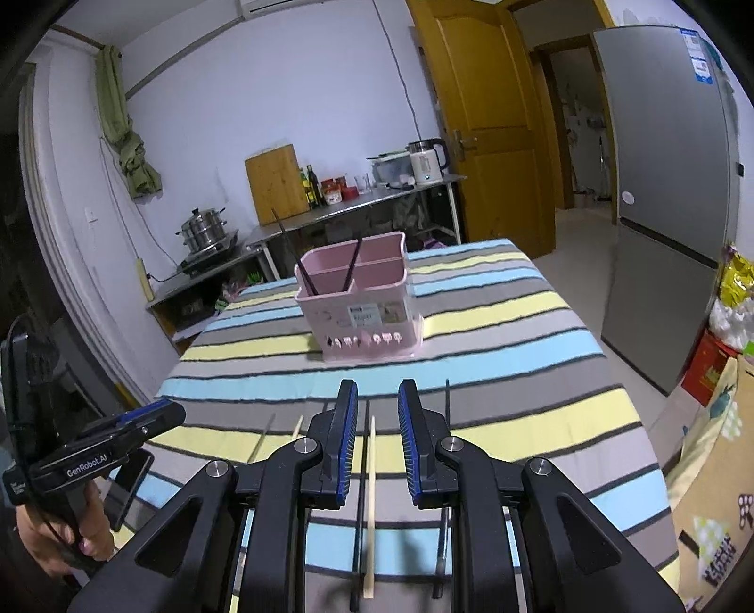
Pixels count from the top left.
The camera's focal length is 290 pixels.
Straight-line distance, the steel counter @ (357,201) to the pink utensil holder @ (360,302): 1238 millimeters.
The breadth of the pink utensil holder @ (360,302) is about 143 millimeters.
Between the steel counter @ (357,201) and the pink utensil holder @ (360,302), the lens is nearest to the pink utensil holder.
